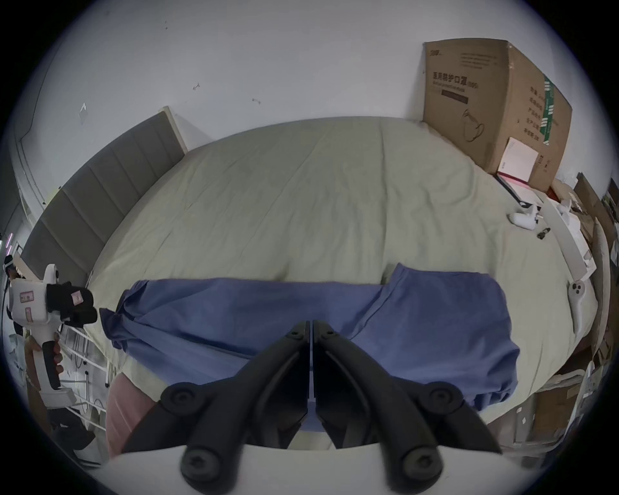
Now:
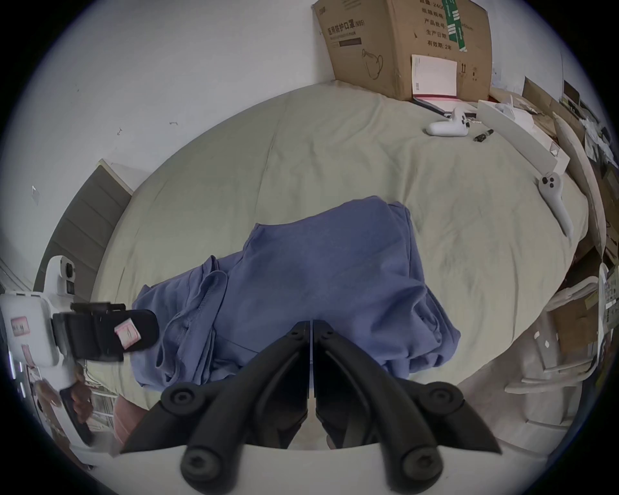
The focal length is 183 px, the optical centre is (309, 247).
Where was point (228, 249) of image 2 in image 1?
[353, 275]
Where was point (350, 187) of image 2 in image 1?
[463, 254]
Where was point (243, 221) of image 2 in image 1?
[370, 251]
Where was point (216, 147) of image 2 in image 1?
[310, 146]
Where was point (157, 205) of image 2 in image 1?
[231, 180]
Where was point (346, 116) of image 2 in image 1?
[449, 175]
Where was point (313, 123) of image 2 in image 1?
[421, 169]
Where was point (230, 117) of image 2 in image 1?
[315, 118]
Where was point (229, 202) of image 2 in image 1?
[347, 221]
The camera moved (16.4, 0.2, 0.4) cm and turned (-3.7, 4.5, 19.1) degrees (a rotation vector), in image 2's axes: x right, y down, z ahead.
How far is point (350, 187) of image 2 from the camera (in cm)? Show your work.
Match in image 1: (463, 254)
Lens distortion: too large to triangulate
Estimated depth: about 24.4 cm
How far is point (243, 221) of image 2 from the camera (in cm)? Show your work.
Match in image 1: (370, 251)
Lens distortion: small
Without the rotation = (370, 251) rotated by (3.7, -4.5, -19.1) degrees = (351, 222)
Shift in x = 351 - 243 = 108 px
Pixels from centre = 351 - 309 = 42 px
Depth = (focal length * move right - pixels from centre * move ahead) / shift = (183 * 16.4 - 42 * 0.4) / 108 = (3001.2 - 16.8) / 108 = 2984.4 / 108 = 27.6 cm
